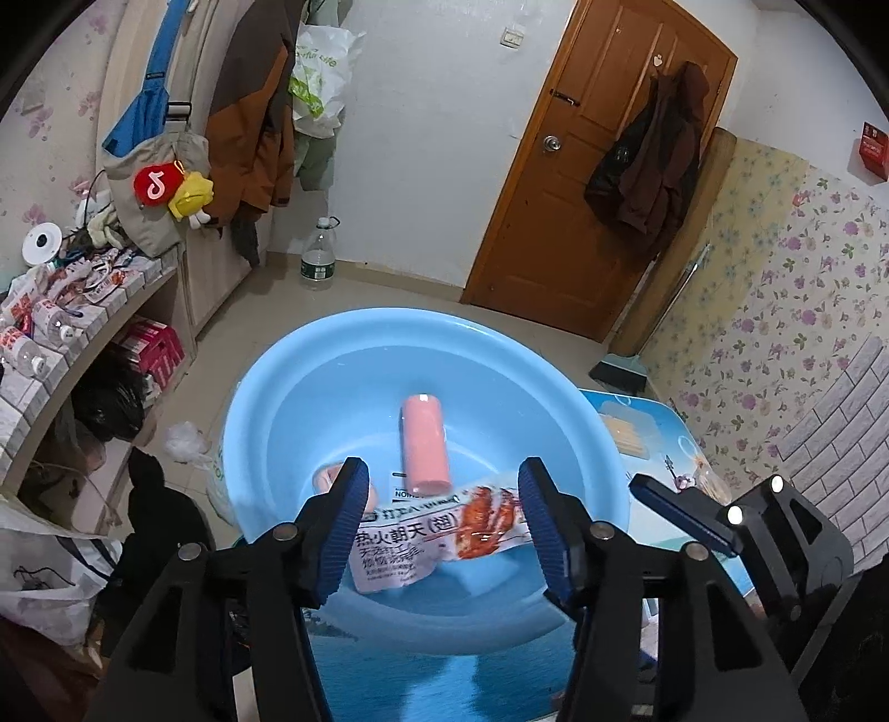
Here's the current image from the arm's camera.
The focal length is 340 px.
Judging by the image, how wide do you think the pink tube at (427, 472) is? In cm, please. Roughly is fine.
3

Work out how far the pink tube at (427, 472) is from the packet at (399, 545). In cm, please. Roughly is fine.
6

What depth does the camera see the pink tube at (427, 472) at? In cm, please. Roughly is fine.
25

How far does the packet at (399, 545) lie from the point of view of this shot? In cm, please. Roughly is fine.
21

